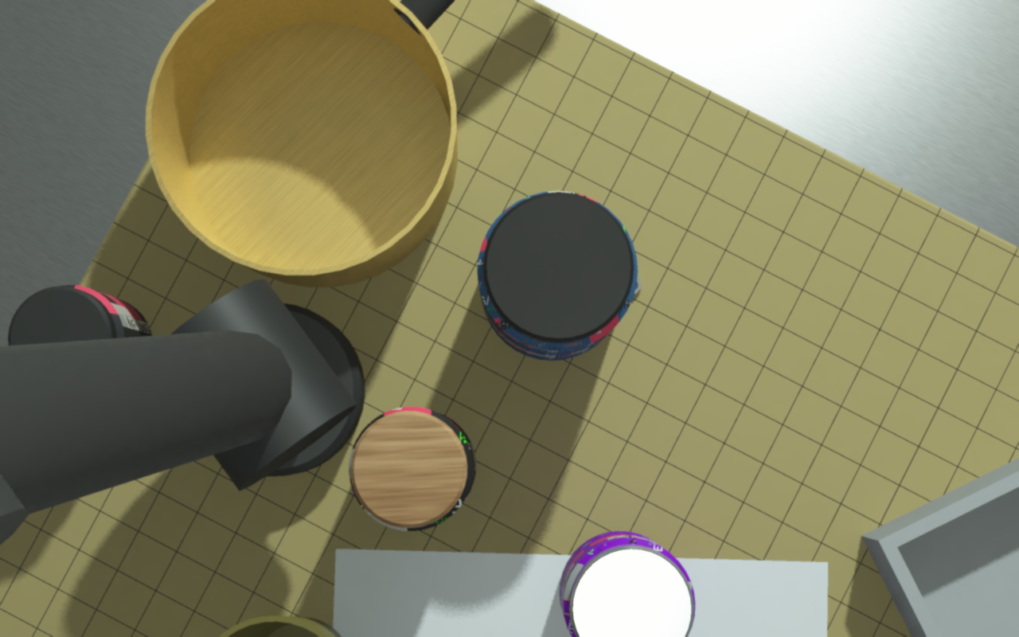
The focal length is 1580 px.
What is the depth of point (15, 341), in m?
0.849
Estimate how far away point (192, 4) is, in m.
1.831
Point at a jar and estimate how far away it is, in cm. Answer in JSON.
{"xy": [556, 275], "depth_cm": 81.8}
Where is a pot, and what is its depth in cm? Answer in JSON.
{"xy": [306, 134], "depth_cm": 95.3}
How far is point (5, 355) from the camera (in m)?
0.515
